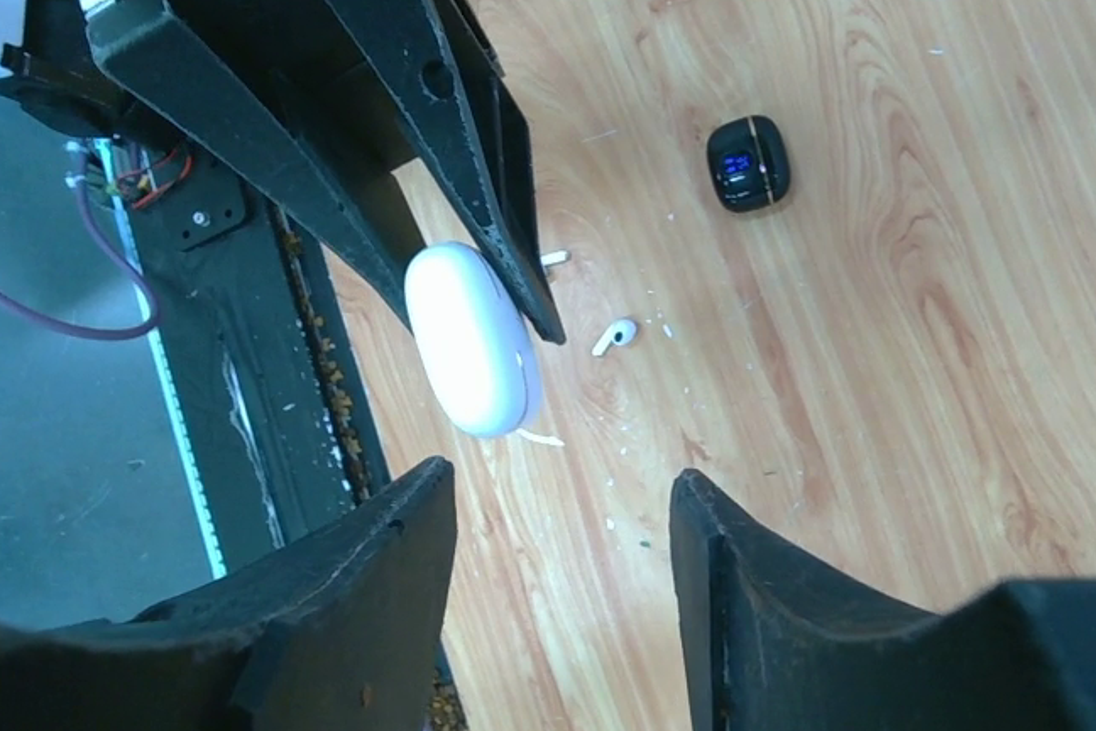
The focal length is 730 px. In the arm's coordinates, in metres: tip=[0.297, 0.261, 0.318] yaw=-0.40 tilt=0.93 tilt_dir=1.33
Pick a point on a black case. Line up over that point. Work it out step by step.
Black case: pixel (748, 161)
Where the gripper would land: (688, 436)
Error right in the image: about 0.039 m
Error up in the image: about 0.158 m
Image right, in the arm's axes = (cos(yaw), sin(yaw)) = (cos(-0.40), sin(-0.40)) = (0.921, -0.389)
Image up, in the arm's axes = (-sin(yaw), cos(yaw)) = (0.389, 0.921)
Move = error right * image right + error up * image up = 0.039 * (0.921, -0.389) + 0.158 * (0.389, 0.921) = (0.097, 0.130) m
Goal = tip + move = (0.297, 0.261) + (0.097, 0.130) = (0.394, 0.391) m
Distance to move = sqrt(0.097^2 + 0.130^2) = 0.162 m
Lined up before the move (within 0.02 m)? 0.162 >= 0.02, so no
